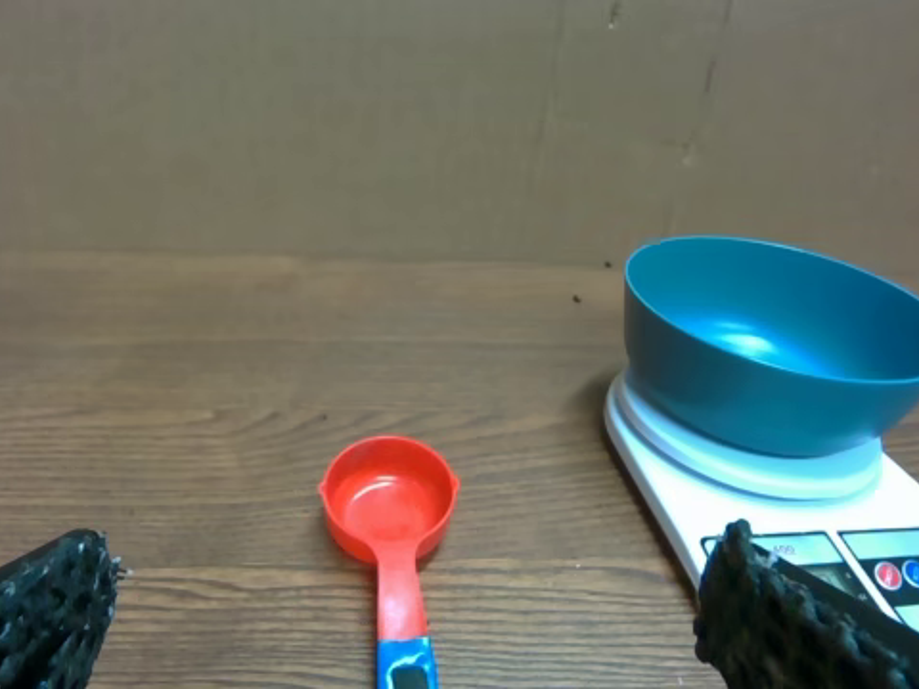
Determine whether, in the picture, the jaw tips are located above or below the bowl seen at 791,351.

below

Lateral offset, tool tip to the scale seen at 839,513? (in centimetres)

right: 21.4 cm

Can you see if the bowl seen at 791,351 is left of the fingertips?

no

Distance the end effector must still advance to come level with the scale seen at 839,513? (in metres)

about 0.172 m

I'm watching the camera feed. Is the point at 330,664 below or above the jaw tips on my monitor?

below

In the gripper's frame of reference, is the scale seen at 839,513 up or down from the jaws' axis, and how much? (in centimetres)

down: 14.1 cm

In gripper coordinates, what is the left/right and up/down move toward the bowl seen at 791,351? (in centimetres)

right: 24.4 cm / down: 10.8 cm

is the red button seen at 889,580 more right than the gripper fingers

yes

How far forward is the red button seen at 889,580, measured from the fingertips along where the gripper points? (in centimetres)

about 13.6 cm

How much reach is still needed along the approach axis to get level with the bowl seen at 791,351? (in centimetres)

about 29.0 cm

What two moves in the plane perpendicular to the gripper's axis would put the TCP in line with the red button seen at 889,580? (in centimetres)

right: 21.7 cm / down: 14.9 cm

